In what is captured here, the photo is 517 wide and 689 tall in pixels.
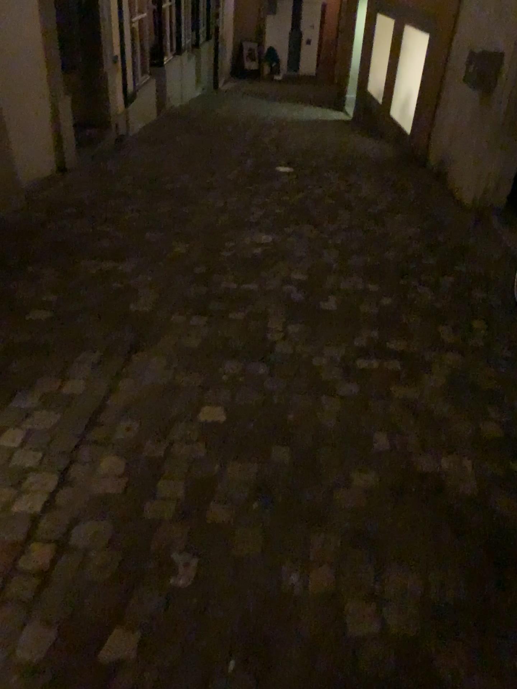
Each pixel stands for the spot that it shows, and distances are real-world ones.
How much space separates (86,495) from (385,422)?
1036mm

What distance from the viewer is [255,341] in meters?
2.53

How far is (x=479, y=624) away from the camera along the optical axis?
1.36 metres

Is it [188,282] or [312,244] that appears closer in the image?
[188,282]

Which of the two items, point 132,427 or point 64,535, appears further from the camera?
point 132,427

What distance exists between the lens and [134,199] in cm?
438

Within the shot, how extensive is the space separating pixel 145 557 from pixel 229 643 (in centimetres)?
33

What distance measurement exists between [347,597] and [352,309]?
1.72 m

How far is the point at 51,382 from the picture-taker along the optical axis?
216 centimetres

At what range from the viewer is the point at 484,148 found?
4484 mm

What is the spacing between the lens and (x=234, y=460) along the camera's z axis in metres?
1.83

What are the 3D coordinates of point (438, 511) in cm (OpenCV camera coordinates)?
(53, 51, 167)

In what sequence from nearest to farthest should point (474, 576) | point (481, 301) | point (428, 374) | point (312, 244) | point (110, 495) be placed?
point (474, 576) < point (110, 495) < point (428, 374) < point (481, 301) < point (312, 244)

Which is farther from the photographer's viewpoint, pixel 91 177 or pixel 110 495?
pixel 91 177

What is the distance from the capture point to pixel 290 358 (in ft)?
7.96

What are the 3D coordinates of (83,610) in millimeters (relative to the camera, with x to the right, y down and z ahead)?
(-406, 639, 1340)

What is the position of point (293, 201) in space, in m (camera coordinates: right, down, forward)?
(0.29, -1.09, 4.65)

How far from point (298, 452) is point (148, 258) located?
1864mm

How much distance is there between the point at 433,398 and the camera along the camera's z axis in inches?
86.5

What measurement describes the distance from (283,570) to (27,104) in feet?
12.3

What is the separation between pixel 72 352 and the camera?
236 cm

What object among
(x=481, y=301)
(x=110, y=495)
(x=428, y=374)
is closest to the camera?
(x=110, y=495)

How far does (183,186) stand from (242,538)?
3.83 meters
